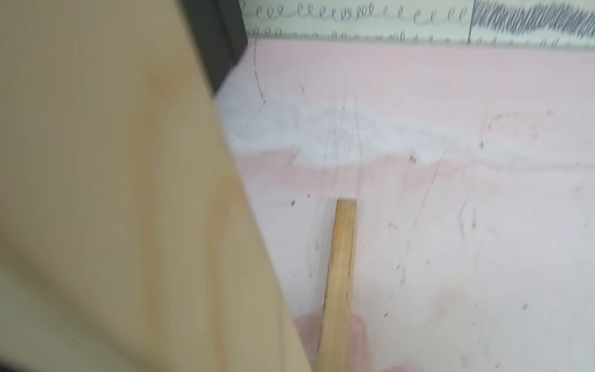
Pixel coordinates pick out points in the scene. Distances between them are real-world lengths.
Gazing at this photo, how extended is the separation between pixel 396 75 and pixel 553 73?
5.85 inches

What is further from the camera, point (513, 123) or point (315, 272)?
point (513, 123)

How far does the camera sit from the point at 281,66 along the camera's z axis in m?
0.40

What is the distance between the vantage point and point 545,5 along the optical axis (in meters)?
0.36

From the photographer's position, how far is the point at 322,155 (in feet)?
1.01

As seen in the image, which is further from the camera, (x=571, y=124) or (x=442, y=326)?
(x=571, y=124)

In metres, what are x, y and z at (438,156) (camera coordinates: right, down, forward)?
(0.109, -0.022, 0.285)

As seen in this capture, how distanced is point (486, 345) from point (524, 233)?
0.262ft

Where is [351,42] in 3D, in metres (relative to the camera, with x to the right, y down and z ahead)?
(0.059, -0.141, 0.414)

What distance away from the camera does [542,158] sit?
0.26 meters

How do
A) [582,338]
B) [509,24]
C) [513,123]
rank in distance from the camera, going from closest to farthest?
1. [582,338]
2. [513,123]
3. [509,24]

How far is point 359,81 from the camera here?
0.36 meters

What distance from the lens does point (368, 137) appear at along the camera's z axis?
0.31 m

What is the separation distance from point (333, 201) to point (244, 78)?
0.567 ft

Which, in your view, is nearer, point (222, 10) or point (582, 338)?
point (582, 338)

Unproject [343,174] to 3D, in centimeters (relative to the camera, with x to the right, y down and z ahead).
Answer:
(3.6, -0.8, 29.0)

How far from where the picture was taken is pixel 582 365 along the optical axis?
0.562 feet

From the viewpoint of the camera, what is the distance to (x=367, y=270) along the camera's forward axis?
23.4 cm

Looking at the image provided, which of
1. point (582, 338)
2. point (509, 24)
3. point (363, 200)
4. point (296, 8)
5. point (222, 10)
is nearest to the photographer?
point (582, 338)

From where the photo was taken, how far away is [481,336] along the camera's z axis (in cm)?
19.4

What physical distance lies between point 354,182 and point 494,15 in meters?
0.25

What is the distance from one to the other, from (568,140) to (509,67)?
0.10 metres
